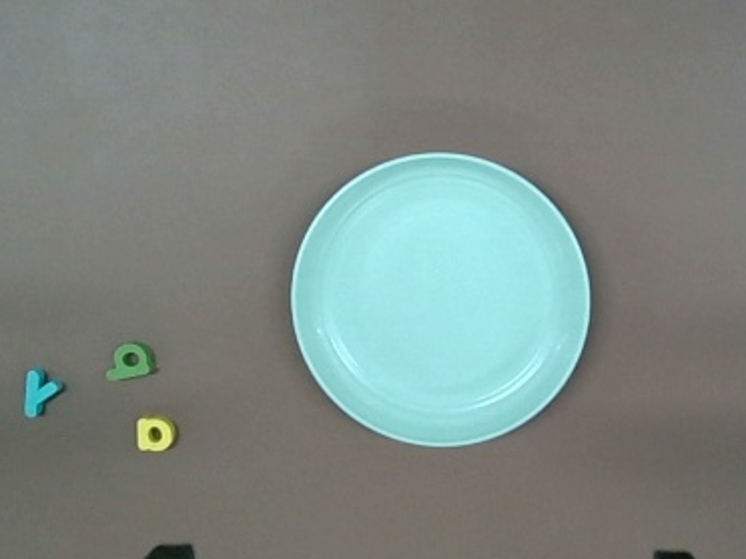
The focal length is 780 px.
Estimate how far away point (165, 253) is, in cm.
53.9
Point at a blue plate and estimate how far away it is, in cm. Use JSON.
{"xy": [440, 291], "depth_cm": 53.4}
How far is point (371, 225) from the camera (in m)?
0.525
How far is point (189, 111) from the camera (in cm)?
52.2
